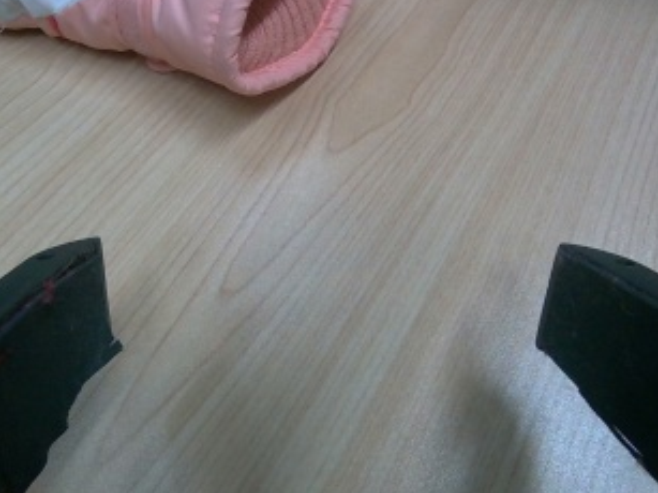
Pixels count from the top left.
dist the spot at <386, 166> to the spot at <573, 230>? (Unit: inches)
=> Approximately 2.2 inches.
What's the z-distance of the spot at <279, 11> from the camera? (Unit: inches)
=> Approximately 6.8 inches.
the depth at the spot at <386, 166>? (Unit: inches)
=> Approximately 5.9 inches.
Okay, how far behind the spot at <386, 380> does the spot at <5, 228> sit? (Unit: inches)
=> Approximately 1.0 inches.
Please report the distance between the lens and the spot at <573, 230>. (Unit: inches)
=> Approximately 5.3 inches.
